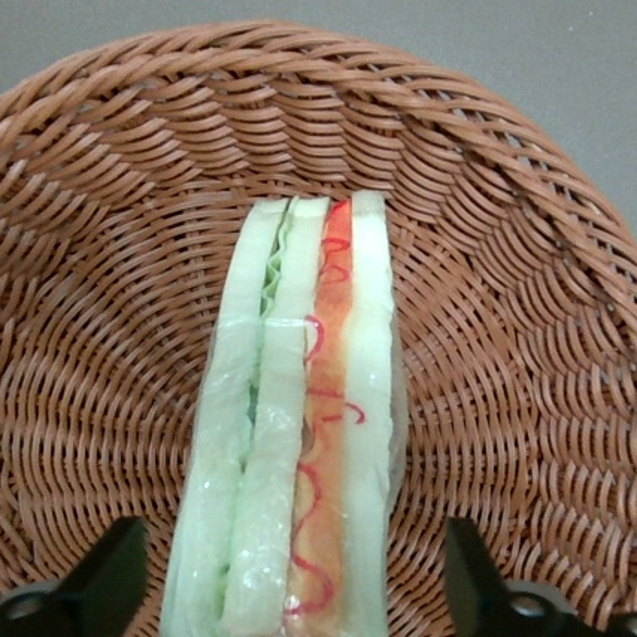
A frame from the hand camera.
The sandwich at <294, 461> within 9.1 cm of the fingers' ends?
yes
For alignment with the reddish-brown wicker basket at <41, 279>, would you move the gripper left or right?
Pretty sure it's left.
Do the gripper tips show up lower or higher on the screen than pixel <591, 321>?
The gripper tips are lower in the image.
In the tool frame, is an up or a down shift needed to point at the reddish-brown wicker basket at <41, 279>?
Shift up.
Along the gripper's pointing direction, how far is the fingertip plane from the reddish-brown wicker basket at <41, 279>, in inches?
2.9 in more.
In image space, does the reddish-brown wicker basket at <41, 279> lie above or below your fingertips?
The reddish-brown wicker basket at <41, 279> appears above the fingertips in the picture.
